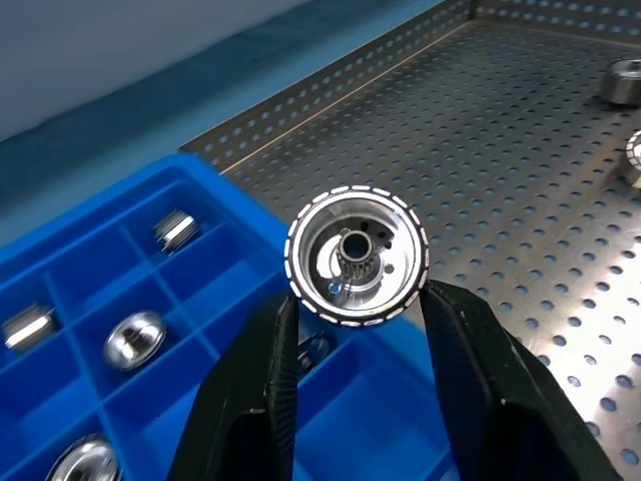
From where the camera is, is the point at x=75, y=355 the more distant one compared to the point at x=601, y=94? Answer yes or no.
No
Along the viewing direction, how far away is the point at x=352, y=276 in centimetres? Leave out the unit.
10.4
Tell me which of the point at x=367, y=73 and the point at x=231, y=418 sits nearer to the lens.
point at x=231, y=418
